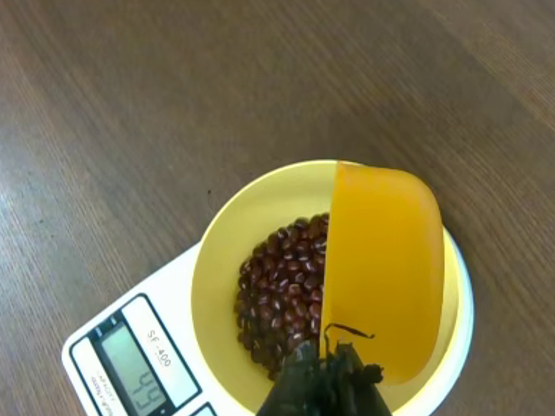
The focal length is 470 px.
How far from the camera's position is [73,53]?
1.258 ft

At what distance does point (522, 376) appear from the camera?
252mm

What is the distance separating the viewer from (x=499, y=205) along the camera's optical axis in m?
0.287

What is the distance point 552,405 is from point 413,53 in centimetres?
24.9

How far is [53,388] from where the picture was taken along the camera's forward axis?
29.5 cm

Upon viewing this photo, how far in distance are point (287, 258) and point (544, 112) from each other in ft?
0.691

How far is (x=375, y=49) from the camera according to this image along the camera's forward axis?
34.3cm

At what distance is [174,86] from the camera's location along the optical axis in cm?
35.8

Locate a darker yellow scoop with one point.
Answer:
(385, 268)

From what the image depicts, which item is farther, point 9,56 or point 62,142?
point 9,56

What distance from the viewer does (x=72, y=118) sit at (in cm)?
36.2

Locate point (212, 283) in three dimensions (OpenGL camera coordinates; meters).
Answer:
(-0.030, -0.036, -0.228)

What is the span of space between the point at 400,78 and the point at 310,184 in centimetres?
14.7

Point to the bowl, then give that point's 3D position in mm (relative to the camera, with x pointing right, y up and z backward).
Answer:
(212,283), at (-30, -36, -228)

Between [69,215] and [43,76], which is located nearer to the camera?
[69,215]

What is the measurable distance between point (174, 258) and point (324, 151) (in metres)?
0.121

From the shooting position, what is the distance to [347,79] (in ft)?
1.107

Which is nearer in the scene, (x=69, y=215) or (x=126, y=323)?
(x=126, y=323)

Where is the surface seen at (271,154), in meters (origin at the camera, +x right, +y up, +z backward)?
(-0.003, 0.038, -0.326)
